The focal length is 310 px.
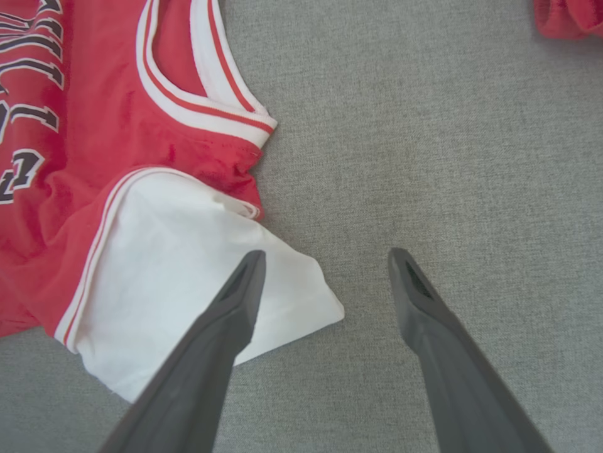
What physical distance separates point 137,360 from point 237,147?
0.12 metres

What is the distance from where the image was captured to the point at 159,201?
0.448ft

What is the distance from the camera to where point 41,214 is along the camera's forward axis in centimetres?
18.2

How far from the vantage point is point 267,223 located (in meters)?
0.17

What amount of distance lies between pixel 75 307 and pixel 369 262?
6.01 inches

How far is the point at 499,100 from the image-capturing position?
0.486ft

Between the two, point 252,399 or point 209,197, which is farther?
point 252,399

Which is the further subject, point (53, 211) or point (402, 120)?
point (53, 211)

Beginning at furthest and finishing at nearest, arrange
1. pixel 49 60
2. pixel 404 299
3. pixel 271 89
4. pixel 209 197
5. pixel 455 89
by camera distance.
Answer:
pixel 49 60 → pixel 271 89 → pixel 455 89 → pixel 209 197 → pixel 404 299

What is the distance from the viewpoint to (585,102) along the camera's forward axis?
0.452ft

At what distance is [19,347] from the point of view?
0.638 feet

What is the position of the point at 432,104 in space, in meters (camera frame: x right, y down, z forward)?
(0.068, -0.064, 0.156)

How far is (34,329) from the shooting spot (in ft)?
0.63

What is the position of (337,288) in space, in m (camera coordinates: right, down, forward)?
(0.018, 0.031, 0.152)

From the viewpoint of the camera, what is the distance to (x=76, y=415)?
183mm

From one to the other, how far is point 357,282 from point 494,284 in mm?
66

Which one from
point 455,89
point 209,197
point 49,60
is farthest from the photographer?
point 49,60

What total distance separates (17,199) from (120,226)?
3.26 inches

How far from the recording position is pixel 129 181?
0.471 feet

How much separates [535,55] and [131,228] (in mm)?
217

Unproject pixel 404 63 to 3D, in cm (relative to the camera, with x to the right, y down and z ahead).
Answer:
(5.5, -8.7, 16.4)

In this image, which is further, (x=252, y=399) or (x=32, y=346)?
(x=32, y=346)

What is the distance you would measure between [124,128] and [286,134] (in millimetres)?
99
